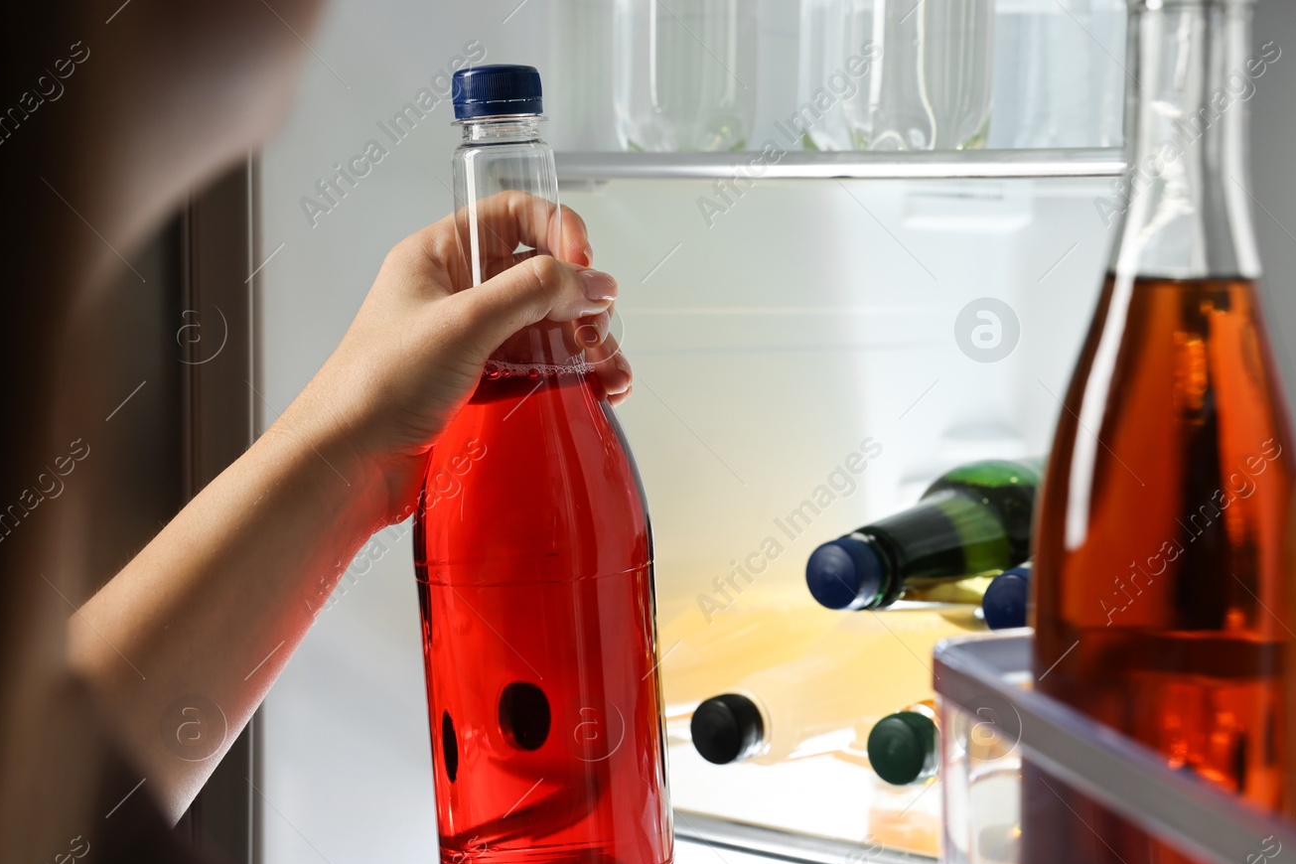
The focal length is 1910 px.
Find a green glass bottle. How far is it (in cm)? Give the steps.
Location: (932, 539)
Opposite edges: (812, 595), (1036, 492)
Apparent size = √((1036 - 812)² + (595 - 492)²) = 247 px
Real size ≈ 12.0 cm
Depth = focal length · real size / apparent size = 1910 · 12.0 / 247 = 92.8 cm
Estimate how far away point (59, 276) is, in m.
1.105
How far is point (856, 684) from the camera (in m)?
0.944
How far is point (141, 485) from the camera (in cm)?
112.7
